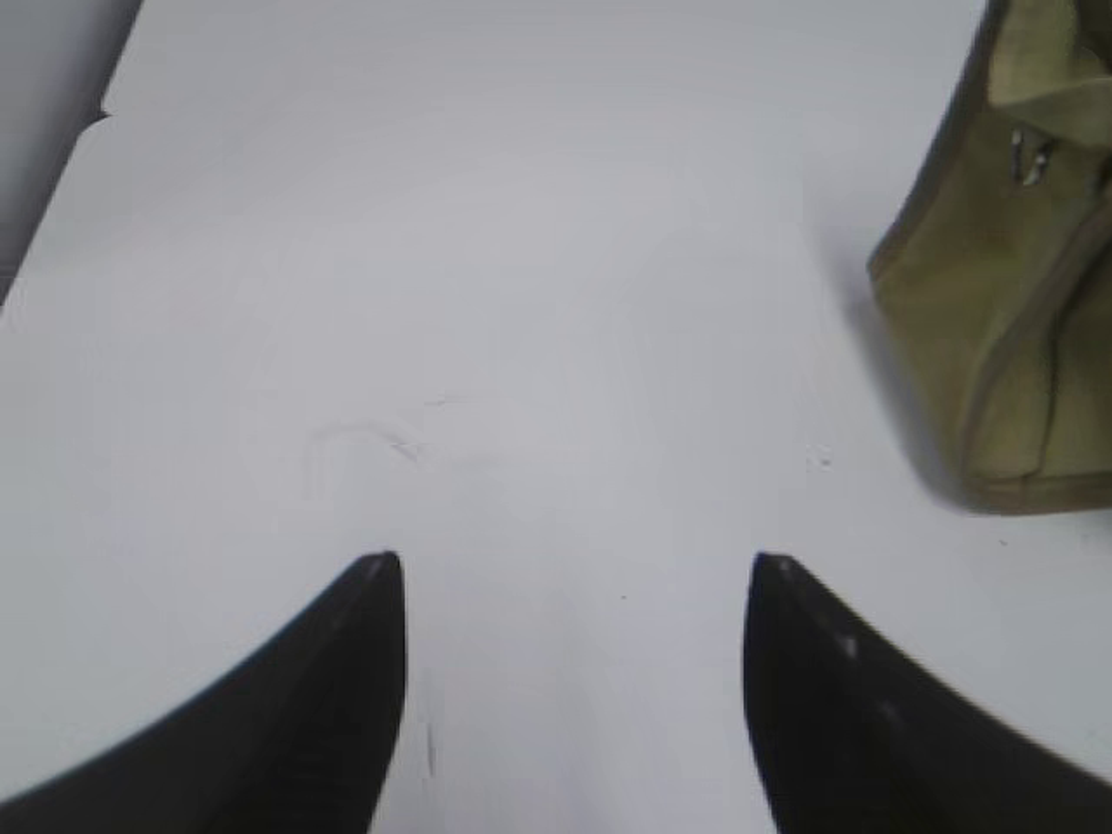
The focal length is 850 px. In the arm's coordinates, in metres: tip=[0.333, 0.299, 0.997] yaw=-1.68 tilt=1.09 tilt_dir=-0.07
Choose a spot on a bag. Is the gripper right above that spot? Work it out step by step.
Bag: at (1025, 330)
Where the gripper would land: below the picture
Gap right in the picture ≈ 0.174 m
Gap up in the picture ≈ 0.188 m
Picture right, in the arm's axes = (cos(yaw), sin(yaw)) = (cos(-1.68), sin(-1.68)) = (-0.109, -0.994)
Picture up, in the arm's axes = (-sin(yaw), cos(yaw)) = (0.994, -0.109)
Move = gap right × picture right + gap up × picture up = 0.174 × (-0.109, -0.994) + 0.188 × (0.994, -0.109) = (0.168, -0.193) m
Target = tip + move = (0.333, 0.299) + (0.168, -0.193) = (0.501, 0.106) m
Distance to move = √(0.168² + (-0.193)²) = 0.256 m
Lined up (within 0.02 m)? 0.256 ≥ 0.02, so no
